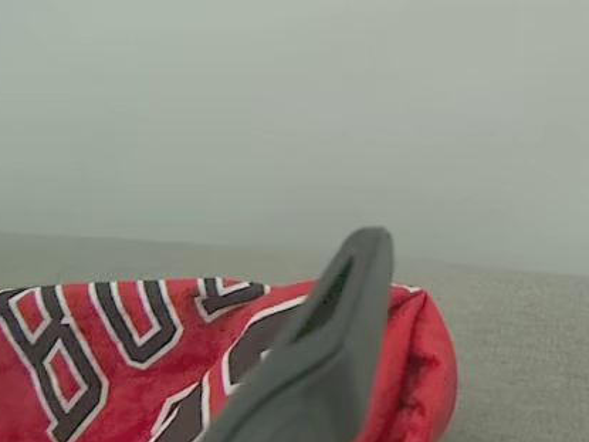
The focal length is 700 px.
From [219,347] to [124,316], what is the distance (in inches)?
1.47

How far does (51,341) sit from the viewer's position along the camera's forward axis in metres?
0.299

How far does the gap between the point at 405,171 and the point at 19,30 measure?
1.320 ft

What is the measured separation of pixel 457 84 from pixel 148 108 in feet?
1.020

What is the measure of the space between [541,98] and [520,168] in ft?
0.221

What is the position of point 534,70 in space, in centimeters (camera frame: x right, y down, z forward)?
(19.9, -13.0, 56.3)

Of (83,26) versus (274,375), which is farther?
(83,26)

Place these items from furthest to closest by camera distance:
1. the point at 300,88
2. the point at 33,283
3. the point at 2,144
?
the point at 2,144, the point at 300,88, the point at 33,283

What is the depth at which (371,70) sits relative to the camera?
24.76 inches

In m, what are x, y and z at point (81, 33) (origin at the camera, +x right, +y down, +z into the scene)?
(-0.193, -0.179, 0.745)

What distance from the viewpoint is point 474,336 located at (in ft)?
1.237

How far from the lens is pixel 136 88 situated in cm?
74.3

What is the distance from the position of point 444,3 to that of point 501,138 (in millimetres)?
126

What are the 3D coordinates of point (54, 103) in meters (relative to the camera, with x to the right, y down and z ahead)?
(-0.228, -0.118, 0.791)

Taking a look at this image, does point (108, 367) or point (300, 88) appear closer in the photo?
point (108, 367)

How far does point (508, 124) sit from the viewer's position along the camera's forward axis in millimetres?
589

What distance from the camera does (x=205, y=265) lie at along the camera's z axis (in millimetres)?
517

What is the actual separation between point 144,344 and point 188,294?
0.024 m

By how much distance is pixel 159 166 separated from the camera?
0.766 m

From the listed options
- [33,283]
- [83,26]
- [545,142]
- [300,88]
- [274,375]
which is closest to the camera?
[274,375]

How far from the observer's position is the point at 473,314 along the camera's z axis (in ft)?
1.312

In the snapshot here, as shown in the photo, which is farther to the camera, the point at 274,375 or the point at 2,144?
the point at 2,144

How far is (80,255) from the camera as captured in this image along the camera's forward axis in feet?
1.837
